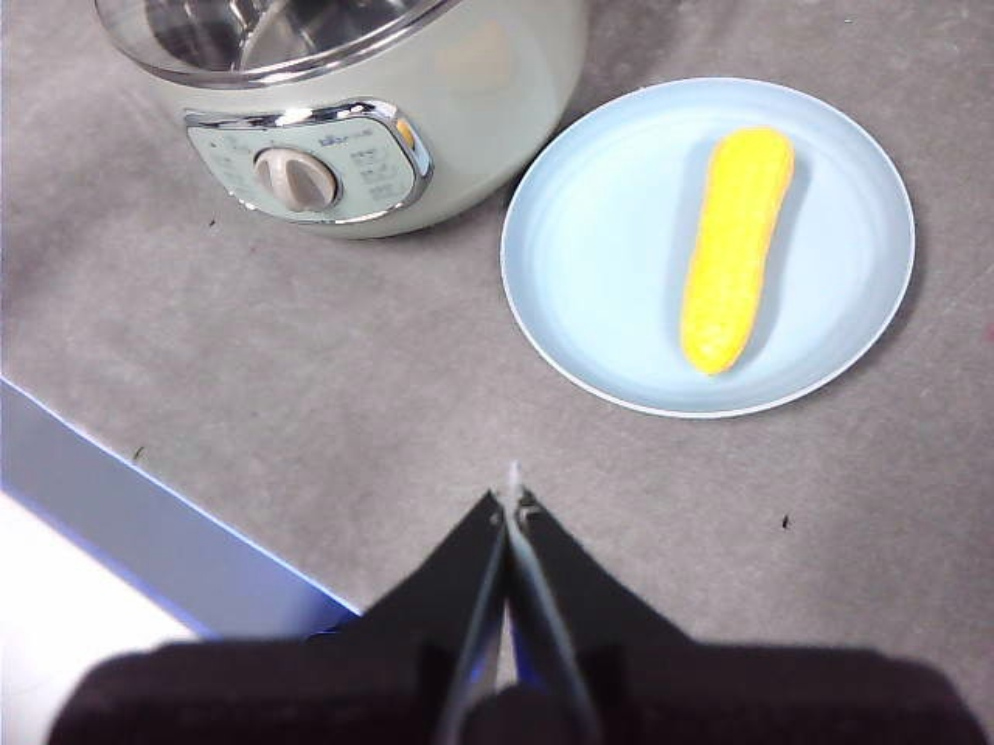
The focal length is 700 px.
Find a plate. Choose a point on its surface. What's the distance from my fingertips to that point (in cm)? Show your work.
Where the fingertips would meet: pixel (508, 505), depth ≈ 13.4 cm
Plate: pixel (606, 205), depth ≈ 39.6 cm
Ahead = object depth − fingertip depth = 39.6 − 13.4 = 26.2 cm
Right of the fingertips ≈ 5.5 cm
Down from the fingertips ≈ -11.9 cm
Straight-line distance = √(ahead² + right² + down²) = √(26.2² + 5.5² + (-11.9)²) = 29.3 cm
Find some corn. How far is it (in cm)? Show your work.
Pixel: (750, 171)
Opposite edges: (698, 240), (765, 257)
Size in pixels = √((765 − 698)² + (257 − 240)²) = 69 px
Physical size ≈ 3.2 cm
Depth = focal length × physical size ÷ size in pixels = 700 × 3.2 ÷ 69 = 32.5 cm
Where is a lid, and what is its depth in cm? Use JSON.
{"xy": [191, 42], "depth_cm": 39.7}
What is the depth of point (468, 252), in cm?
41.0
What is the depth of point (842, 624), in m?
0.291
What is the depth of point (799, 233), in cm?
36.4
